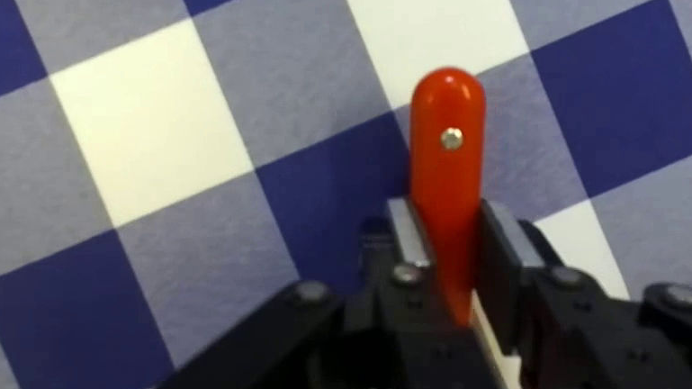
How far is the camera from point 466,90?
0.152 meters

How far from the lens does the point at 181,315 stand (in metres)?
0.182

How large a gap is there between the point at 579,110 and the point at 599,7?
1.13 inches

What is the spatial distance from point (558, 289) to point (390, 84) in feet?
0.252

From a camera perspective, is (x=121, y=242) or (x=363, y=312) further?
(x=121, y=242)

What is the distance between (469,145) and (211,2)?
0.080 m

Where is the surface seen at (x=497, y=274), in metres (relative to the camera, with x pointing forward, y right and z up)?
(0.154, 0.035, -0.018)

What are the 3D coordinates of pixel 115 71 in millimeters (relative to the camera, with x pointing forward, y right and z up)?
(176, -63, 33)

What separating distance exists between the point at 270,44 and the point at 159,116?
0.118 feet

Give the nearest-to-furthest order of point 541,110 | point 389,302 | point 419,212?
point 389,302 → point 419,212 → point 541,110

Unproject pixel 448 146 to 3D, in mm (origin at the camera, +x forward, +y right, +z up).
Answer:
(155, 24, 11)

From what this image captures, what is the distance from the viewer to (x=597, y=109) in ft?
0.606

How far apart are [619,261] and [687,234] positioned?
2.1cm

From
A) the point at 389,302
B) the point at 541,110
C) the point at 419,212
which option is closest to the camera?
the point at 389,302

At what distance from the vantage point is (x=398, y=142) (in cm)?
18.2

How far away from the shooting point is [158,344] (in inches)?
7.17

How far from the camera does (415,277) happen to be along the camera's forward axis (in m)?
0.128

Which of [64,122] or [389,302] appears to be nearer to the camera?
[389,302]

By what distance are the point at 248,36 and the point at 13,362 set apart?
0.111 m

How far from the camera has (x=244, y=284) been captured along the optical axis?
0.182 m

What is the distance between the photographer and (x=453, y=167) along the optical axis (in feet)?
0.516

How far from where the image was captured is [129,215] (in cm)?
17.9
